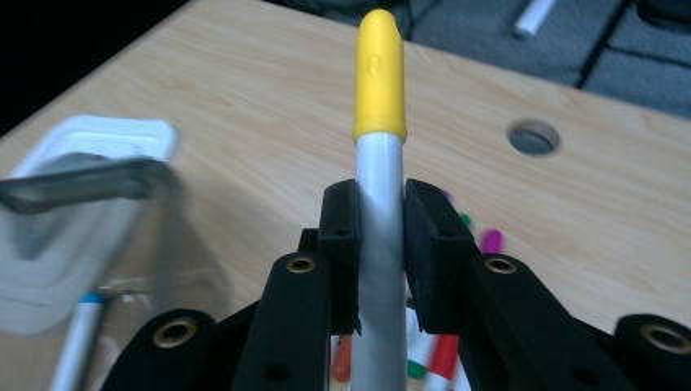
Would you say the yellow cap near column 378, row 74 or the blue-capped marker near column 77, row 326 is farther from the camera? the blue-capped marker
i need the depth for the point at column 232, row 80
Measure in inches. 17.9 inches
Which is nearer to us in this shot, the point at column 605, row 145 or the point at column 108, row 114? the point at column 605, row 145
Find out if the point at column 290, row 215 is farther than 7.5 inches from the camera yes
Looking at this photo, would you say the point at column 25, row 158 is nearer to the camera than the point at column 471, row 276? no
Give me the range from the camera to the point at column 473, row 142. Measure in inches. 14.1 inches
